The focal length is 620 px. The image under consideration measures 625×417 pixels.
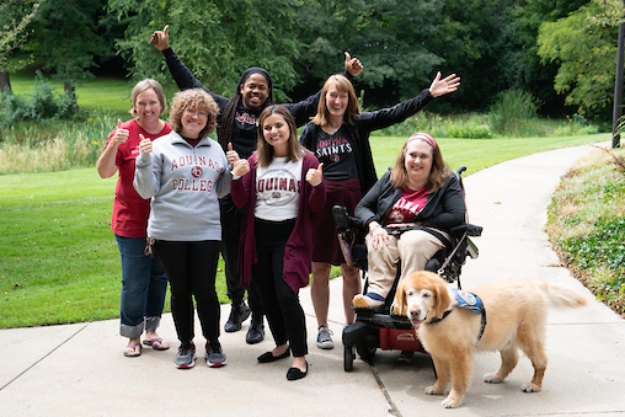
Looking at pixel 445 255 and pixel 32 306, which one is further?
pixel 32 306

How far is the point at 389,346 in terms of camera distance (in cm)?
443

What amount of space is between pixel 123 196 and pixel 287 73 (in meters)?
26.0

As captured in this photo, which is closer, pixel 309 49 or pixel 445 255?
pixel 445 255

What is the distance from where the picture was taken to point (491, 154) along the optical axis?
16650 mm

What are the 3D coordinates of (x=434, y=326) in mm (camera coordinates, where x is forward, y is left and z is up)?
(3766, -749, -722)

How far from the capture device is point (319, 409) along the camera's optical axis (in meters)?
3.81

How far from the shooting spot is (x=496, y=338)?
153 inches

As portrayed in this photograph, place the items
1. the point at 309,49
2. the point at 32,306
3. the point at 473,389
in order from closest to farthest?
the point at 473,389 → the point at 32,306 → the point at 309,49

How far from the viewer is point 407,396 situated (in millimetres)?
3956

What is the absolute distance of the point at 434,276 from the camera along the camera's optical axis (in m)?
3.74

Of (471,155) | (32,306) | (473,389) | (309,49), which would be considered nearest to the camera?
(473,389)

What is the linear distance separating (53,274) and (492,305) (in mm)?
5151

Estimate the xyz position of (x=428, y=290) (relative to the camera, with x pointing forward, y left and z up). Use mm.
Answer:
(3627, -684, -485)

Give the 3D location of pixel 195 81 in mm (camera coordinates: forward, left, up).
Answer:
(5328, 1000, 1080)

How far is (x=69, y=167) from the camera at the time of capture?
53.7 ft

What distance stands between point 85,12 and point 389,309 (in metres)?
40.5

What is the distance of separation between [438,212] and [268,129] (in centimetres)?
134

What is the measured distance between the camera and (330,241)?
4.79 m

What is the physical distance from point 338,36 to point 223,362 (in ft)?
114

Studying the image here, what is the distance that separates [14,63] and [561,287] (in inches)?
562

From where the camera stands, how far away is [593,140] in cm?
1984

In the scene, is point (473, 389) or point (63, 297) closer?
point (473, 389)
